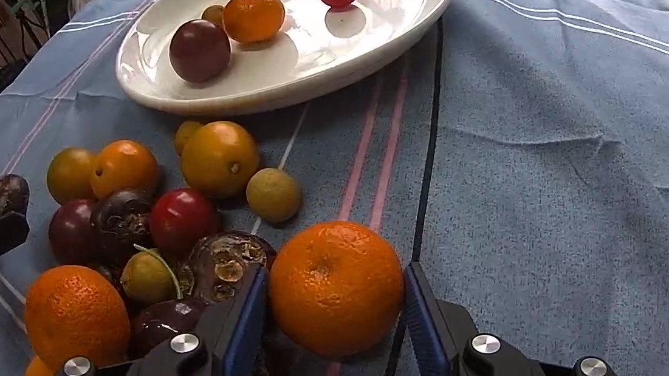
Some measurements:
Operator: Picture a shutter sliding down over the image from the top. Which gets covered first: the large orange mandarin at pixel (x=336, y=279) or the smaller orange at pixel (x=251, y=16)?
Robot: the smaller orange
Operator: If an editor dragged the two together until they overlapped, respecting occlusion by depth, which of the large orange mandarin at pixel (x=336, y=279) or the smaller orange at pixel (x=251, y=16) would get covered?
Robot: the smaller orange
